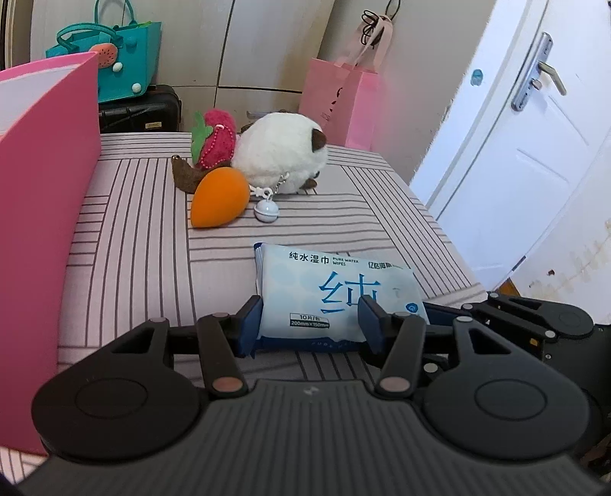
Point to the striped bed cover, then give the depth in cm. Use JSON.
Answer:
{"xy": [134, 237], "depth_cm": 18.2}

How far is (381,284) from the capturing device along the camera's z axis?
0.183 meters

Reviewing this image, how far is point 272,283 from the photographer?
16.6cm

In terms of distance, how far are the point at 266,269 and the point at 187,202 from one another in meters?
0.105

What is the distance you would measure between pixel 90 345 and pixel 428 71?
26.76 inches

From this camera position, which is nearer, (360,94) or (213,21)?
(360,94)

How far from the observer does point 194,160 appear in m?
0.230

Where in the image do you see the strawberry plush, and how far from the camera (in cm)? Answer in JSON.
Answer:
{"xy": [214, 143], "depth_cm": 22.7}

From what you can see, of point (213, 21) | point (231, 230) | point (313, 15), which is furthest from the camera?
point (313, 15)

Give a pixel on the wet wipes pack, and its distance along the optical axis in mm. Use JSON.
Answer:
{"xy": [336, 294], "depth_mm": 170}

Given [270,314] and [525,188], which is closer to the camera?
[270,314]

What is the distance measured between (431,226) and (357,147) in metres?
0.431

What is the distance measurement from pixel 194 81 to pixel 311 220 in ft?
2.789

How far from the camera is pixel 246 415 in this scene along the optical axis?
0.155 ft

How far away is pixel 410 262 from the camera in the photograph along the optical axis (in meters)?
0.251

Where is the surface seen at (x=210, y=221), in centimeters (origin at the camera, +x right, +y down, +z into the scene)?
(-7.3, -1.0, 20.4)

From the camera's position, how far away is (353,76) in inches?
24.33

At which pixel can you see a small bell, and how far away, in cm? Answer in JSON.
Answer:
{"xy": [266, 210], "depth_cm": 22.4}

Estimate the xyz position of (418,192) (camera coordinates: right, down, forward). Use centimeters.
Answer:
(25.1, -9.8, 61.4)

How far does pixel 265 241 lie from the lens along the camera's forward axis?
0.219 meters

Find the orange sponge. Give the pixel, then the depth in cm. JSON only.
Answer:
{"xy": [220, 198], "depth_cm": 20.1}

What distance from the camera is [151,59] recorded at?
600mm

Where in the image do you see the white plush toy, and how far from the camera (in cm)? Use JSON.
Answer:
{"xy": [281, 153], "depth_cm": 22.0}
